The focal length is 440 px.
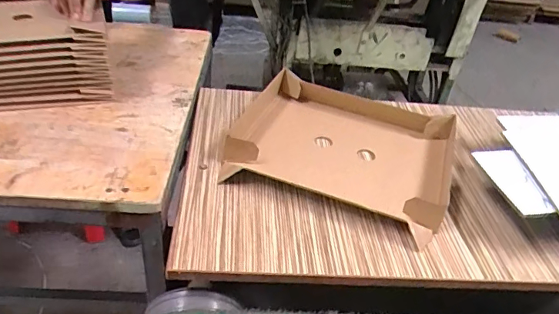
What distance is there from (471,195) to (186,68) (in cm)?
54.5

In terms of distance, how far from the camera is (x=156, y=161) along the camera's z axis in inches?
23.46

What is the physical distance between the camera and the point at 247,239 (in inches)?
21.30

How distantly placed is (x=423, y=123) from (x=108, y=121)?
50.7 cm

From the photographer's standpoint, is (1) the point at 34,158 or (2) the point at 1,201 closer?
(2) the point at 1,201

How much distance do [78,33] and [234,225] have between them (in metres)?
0.366

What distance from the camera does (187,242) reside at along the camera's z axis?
1.706ft

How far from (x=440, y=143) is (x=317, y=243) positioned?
32.9 cm

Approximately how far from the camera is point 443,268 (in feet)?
1.794

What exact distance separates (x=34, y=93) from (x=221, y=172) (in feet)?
1.001

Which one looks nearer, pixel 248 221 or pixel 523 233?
pixel 248 221

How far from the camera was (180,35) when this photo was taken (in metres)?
0.954

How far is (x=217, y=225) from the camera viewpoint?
555 mm

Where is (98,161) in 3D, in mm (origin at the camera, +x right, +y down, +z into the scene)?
(-236, 6, 577)

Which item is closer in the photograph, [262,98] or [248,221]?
[248,221]

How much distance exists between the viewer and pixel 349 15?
183.7cm

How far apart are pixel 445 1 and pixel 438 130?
4.125ft

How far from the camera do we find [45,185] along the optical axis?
1.737 ft

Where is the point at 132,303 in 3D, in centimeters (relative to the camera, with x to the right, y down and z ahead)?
(-35.9, 35.9, 108.7)

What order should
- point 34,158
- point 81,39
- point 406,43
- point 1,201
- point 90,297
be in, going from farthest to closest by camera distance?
1. point 406,43
2. point 90,297
3. point 81,39
4. point 34,158
5. point 1,201

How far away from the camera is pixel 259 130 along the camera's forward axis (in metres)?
0.744

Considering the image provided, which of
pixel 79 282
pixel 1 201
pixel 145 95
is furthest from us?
pixel 79 282

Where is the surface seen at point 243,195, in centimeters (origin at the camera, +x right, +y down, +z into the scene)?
(-4.8, 5.1, 59.6)
